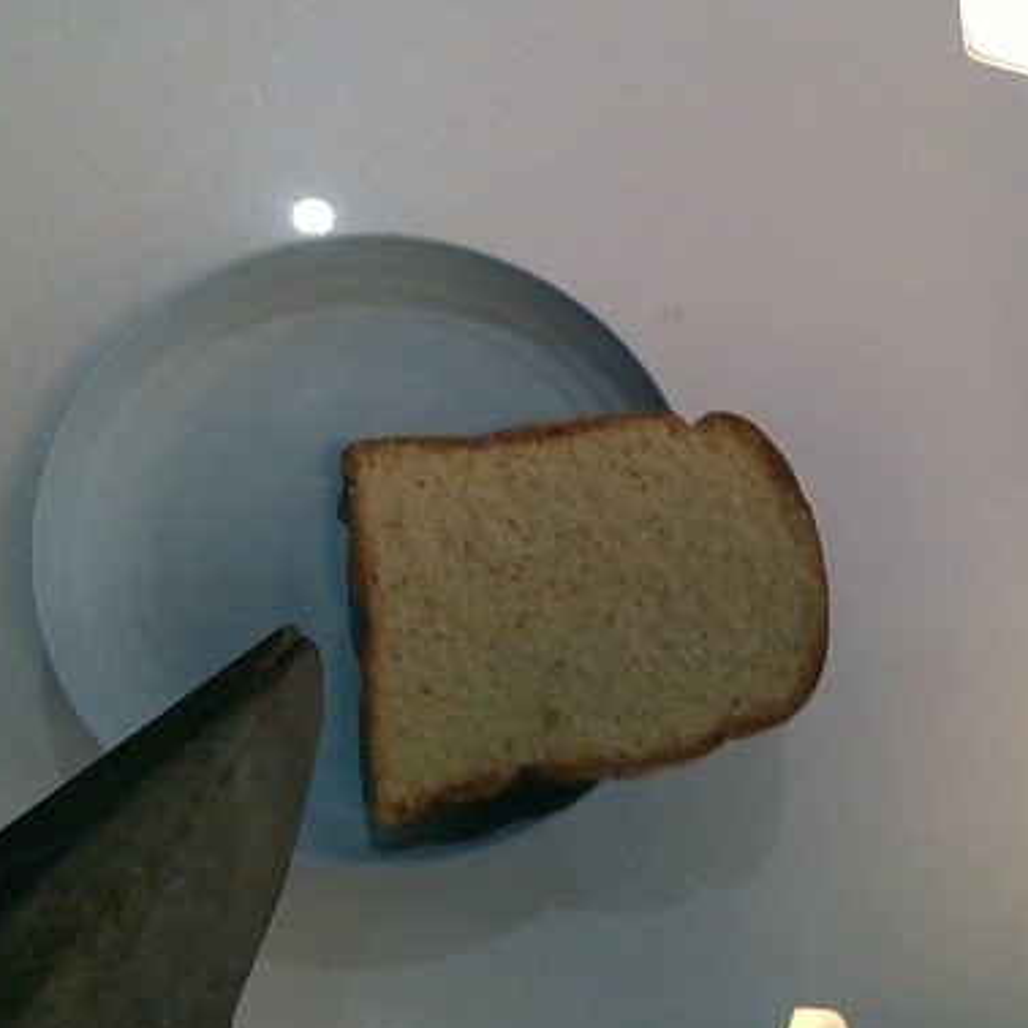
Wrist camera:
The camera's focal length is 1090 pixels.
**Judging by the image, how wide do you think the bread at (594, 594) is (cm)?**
Close to 13.5 centimetres.

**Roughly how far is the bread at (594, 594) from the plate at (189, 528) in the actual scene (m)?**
I get 0.123 metres.

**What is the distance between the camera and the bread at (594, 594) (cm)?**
31.7 centimetres.

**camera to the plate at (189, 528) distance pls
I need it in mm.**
I'd say 322 millimetres.

